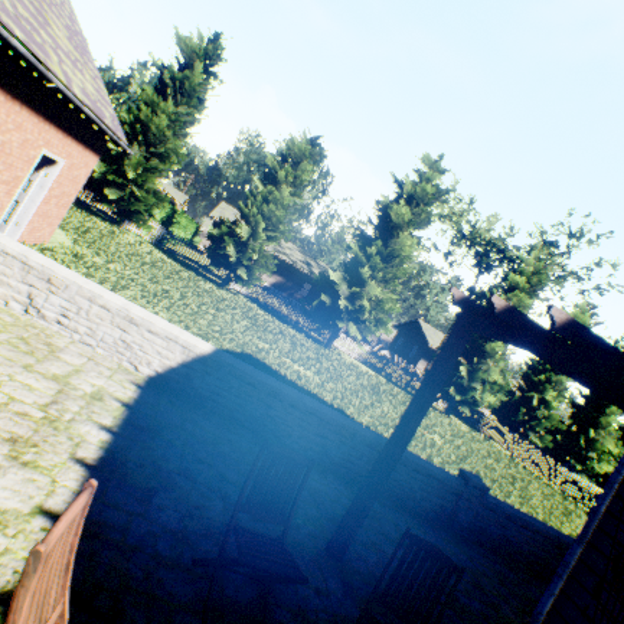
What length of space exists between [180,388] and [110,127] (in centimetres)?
721

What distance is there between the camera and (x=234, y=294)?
1069 inches

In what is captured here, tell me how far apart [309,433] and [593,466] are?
113 ft

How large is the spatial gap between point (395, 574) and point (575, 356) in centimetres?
218

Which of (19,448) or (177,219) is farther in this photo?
(177,219)

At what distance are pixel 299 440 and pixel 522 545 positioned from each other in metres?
4.81

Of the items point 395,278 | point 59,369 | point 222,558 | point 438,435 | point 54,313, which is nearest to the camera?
point 222,558

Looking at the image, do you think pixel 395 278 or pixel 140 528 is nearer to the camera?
pixel 140 528

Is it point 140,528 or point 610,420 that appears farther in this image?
point 610,420

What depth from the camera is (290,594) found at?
418cm

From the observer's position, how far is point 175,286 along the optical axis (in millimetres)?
16986

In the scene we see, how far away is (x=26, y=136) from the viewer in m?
8.24

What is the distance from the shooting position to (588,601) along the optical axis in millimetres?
5690

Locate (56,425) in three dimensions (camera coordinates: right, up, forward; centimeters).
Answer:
(-246, -108, 459)

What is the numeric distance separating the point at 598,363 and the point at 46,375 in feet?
18.1

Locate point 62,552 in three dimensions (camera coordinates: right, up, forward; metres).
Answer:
(-1.04, -0.99, 2.01)

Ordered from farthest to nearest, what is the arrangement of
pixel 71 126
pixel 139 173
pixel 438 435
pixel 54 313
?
pixel 139 173, pixel 438 435, pixel 71 126, pixel 54 313

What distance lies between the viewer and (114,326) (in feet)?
22.7

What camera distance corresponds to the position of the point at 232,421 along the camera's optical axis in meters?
7.35

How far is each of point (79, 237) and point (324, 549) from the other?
1452cm

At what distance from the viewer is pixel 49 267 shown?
261 inches

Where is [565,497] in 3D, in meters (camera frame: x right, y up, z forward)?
(12.78, -9.27, 23.51)

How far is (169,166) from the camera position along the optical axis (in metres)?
25.3
